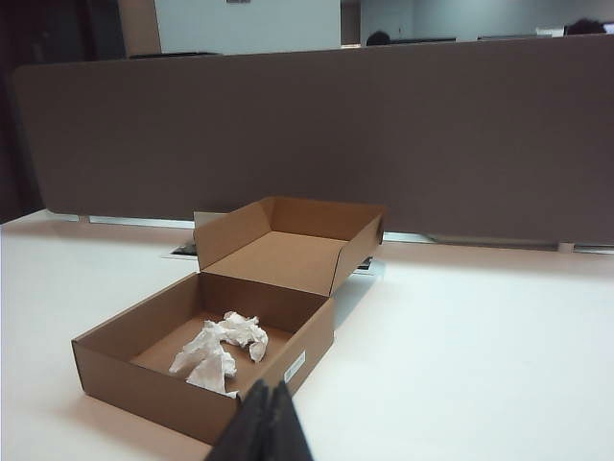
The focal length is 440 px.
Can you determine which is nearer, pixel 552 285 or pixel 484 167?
pixel 552 285

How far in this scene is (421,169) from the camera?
74.5cm

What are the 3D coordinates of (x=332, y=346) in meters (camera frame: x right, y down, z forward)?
(0.023, 0.138, 0.514)

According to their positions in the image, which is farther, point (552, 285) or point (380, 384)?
point (552, 285)

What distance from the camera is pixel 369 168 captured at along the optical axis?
77.0cm

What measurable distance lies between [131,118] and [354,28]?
236.3cm

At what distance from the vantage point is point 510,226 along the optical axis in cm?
74.2

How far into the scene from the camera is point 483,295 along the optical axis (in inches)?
24.25

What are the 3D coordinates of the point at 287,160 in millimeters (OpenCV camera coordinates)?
(-47, -127, 810)

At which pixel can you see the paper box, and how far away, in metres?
(164,385), 0.385 metres

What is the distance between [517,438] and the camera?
1.234 feet

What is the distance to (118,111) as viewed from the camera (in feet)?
2.883

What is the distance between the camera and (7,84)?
1793 mm

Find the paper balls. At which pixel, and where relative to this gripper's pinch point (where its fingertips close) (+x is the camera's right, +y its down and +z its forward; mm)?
(219, 351), offset (-87, 88, 355)

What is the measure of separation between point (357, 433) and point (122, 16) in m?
2.213

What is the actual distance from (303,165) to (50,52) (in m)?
1.844

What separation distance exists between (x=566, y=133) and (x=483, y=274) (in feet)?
0.808

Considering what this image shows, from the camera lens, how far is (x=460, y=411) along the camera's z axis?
408 mm

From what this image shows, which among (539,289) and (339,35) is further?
(339,35)
